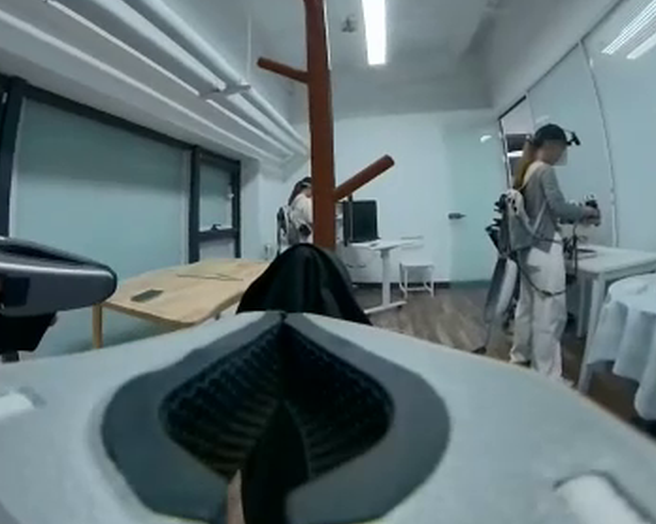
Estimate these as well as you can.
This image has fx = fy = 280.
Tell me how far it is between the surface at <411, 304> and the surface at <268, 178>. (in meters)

around 2.53 m

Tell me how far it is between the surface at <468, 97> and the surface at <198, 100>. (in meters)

around 3.99 m

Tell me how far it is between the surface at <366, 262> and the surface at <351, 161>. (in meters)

around 1.58 m

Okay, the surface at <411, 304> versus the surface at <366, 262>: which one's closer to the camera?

the surface at <411, 304>

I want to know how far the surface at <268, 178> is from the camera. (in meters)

around 3.77 m

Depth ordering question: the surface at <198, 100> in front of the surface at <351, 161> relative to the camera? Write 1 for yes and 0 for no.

1

